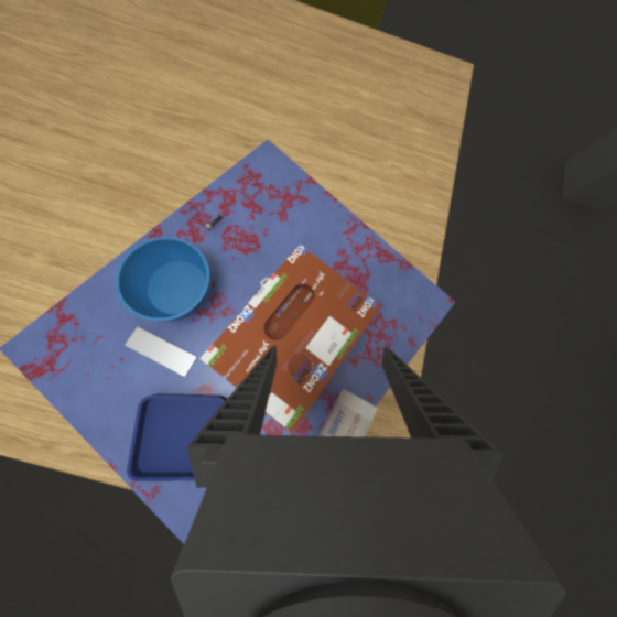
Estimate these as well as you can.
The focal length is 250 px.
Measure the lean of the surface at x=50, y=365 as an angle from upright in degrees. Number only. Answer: 90
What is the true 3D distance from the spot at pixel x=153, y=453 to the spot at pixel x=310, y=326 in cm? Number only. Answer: 22
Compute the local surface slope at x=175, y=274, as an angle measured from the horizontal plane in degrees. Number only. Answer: 0
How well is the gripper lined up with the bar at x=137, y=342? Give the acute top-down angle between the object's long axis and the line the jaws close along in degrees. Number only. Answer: 26
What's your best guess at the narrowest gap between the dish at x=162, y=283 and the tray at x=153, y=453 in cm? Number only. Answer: 8
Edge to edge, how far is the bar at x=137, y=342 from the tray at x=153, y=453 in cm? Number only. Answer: 2
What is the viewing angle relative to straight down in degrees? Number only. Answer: 14
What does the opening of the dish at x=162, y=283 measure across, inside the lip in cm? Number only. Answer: 9
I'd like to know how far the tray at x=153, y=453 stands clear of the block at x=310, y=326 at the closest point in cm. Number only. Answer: 3
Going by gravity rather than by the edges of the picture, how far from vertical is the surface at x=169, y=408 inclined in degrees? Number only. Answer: 90
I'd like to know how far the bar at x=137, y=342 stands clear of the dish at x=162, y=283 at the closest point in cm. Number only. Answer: 2
